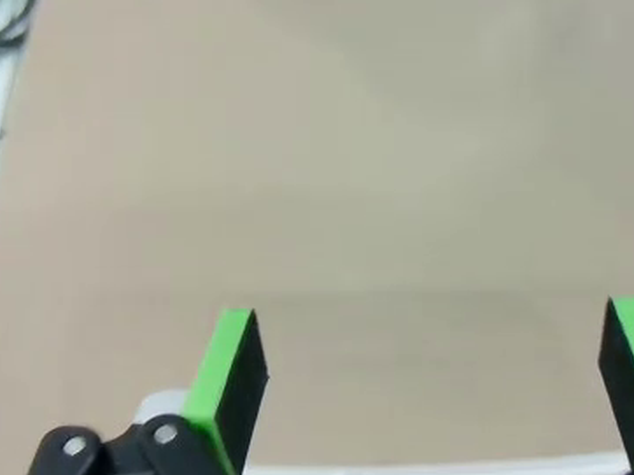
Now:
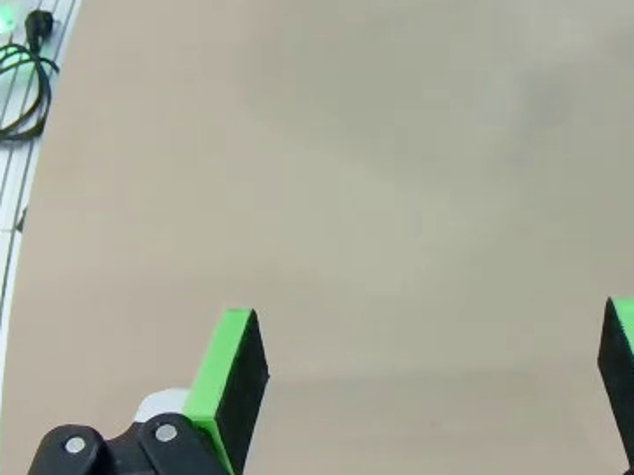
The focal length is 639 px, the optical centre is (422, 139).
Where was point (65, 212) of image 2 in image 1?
[47, 118]
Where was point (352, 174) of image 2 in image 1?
[345, 80]
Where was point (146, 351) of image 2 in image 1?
[125, 261]
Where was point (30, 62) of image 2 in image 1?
out of view
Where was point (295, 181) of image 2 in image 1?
[284, 86]
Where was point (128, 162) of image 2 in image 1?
[113, 65]
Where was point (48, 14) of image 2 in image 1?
out of view
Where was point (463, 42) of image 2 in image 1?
out of view
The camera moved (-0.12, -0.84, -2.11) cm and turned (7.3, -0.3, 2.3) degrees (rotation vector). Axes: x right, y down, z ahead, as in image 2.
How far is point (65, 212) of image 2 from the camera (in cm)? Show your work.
Match in image 1: (47, 118)
Lens distortion: too large to triangulate
Depth ≈ 47.6 cm
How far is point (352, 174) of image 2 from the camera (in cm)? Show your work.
Match in image 1: (345, 80)
Lens distortion: small
Without the rotation = (345, 80) rotated by (-7.3, 0.3, -2.3) degrees = (348, 165)
Parallax in y = 165 - 174 = -9 px, too small to triangulate
Depth ≈ 50.0 cm
